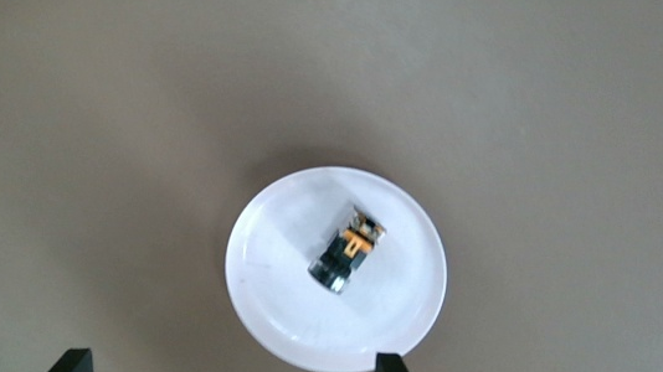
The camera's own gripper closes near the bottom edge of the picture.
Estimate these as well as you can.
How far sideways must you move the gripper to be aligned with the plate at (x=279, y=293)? For the plate at (x=279, y=293): 0.022 m right.
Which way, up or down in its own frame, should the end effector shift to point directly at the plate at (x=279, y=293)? Shift down.
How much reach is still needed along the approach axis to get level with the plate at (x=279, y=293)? I'd say 0.265 m.
